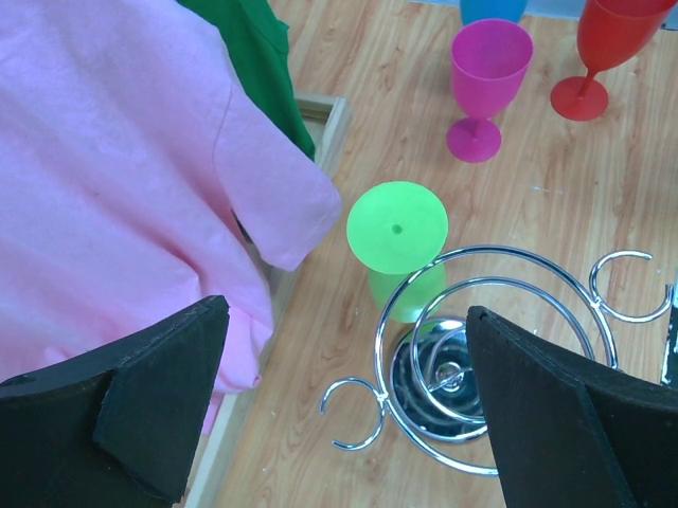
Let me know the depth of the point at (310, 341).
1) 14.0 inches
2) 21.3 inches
2) 21.3 inches
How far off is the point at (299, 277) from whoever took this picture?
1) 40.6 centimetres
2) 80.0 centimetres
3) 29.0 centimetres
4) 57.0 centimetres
4) 57.0 centimetres
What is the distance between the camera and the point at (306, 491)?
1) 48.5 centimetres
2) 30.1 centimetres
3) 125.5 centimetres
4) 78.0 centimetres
1) 48.5 centimetres
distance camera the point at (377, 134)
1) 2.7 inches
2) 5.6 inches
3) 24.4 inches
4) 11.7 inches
3) 24.4 inches
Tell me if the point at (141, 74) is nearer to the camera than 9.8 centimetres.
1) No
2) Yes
1) No
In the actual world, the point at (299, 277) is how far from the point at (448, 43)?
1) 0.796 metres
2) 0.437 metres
2) 0.437 metres
